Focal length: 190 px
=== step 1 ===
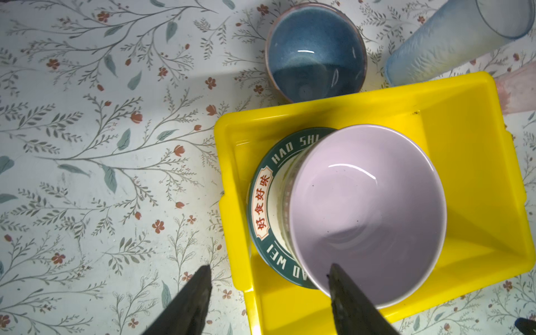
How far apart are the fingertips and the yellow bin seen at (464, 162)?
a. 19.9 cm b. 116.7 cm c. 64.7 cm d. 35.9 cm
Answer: d.
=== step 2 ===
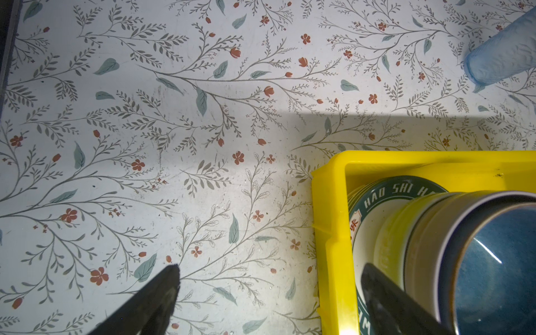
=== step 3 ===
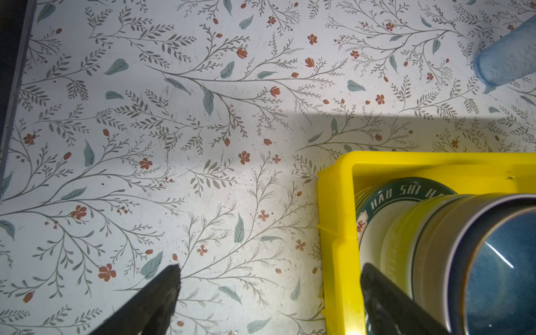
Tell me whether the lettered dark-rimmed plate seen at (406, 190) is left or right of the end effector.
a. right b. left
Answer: a.
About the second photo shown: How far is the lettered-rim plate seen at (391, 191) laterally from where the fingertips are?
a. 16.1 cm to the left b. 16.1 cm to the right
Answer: b.
